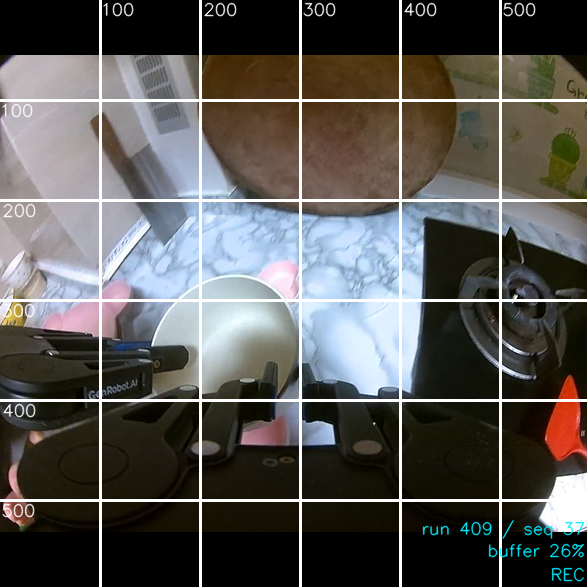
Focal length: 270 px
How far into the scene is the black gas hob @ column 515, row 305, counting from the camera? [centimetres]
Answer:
27.0 centimeters
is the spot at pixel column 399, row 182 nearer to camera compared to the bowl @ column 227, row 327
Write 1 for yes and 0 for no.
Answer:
0
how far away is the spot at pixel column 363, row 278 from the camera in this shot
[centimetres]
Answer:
38.2 centimeters
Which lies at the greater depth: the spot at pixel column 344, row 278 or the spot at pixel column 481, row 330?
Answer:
the spot at pixel column 344, row 278
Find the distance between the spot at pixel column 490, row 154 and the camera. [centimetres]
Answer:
36.3 centimeters
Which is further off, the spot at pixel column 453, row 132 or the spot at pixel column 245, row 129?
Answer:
the spot at pixel column 245, row 129
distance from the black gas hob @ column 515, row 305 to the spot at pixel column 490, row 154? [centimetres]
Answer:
29.9 centimeters
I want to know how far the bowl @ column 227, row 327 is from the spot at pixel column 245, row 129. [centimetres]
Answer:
31.6 centimeters
